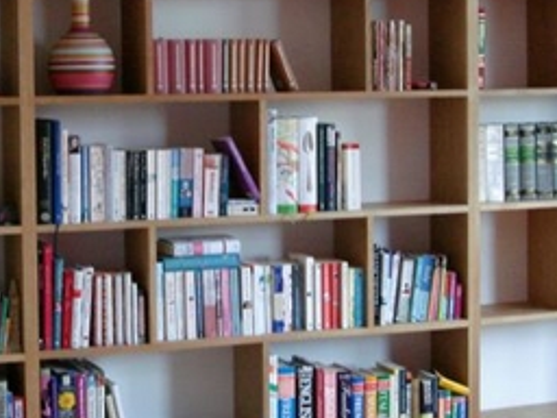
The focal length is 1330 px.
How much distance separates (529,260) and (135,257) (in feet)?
4.81

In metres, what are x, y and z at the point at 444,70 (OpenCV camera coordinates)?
(0.55, -0.46, 4.43)

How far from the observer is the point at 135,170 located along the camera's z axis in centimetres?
397

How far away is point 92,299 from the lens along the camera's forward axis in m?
3.95

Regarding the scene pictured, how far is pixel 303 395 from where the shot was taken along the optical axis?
4.22 metres

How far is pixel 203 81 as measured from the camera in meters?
4.05

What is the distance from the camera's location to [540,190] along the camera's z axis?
4.50 m

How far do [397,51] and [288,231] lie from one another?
689mm

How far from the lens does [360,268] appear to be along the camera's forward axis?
4.29 meters

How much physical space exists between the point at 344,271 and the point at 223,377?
21.4 inches

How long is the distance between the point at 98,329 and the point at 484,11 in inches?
67.1

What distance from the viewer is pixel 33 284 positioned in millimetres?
3859

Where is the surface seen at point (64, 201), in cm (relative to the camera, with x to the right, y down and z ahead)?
(-63, -2, 388)

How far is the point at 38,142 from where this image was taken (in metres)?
3.88

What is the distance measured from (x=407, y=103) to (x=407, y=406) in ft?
3.30

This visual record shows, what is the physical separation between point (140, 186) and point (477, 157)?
1.13 meters

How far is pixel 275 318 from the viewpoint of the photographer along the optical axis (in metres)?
4.19

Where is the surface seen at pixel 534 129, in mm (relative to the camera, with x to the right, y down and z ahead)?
(847, -265, 4482)
